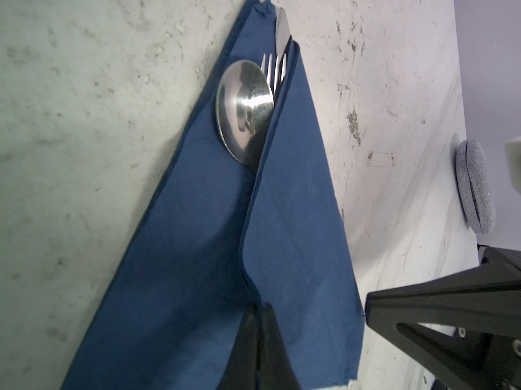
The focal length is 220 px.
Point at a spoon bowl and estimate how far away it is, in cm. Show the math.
Position in the image: (244, 104)
Endpoints: (230, 153), (255, 63)
Span in pixels = sqrt((255 - 230)^2 + (153 - 63)^2) = 93 px
Real span ≈ 4.8 cm
Depth = focal length * real span / span in pixels = 220 * 4.8 / 93 = 11.4 cm
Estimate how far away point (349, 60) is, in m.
0.180
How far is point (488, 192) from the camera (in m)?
0.330
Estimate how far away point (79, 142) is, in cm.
8.0
